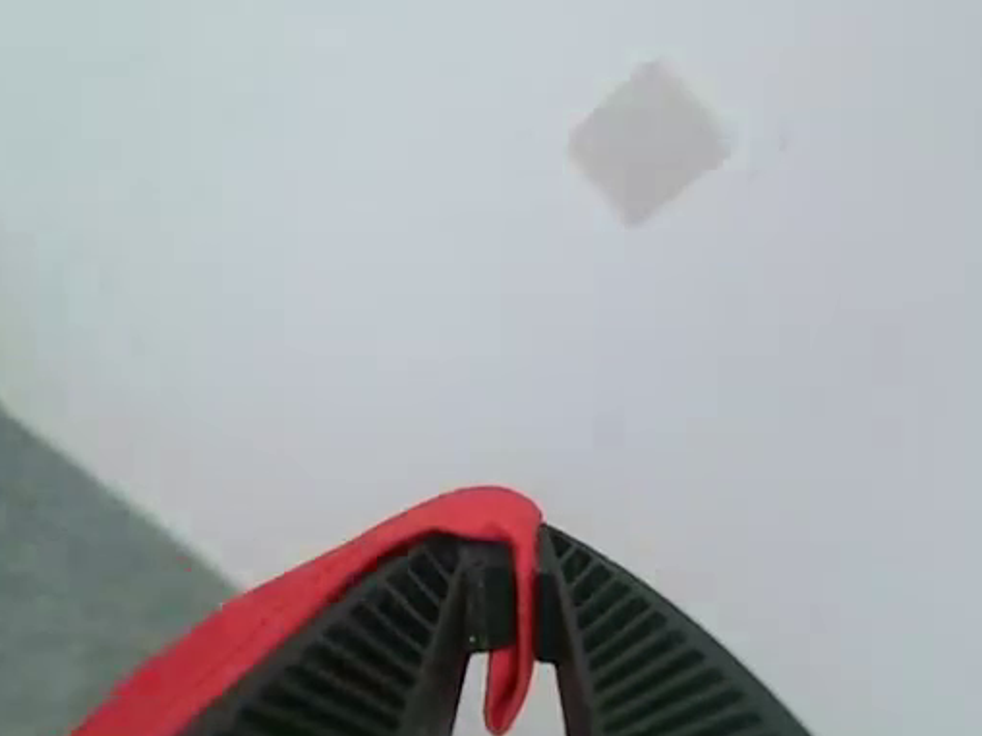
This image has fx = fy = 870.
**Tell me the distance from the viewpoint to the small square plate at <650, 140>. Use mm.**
430 mm

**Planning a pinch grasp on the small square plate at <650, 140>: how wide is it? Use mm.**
63 mm

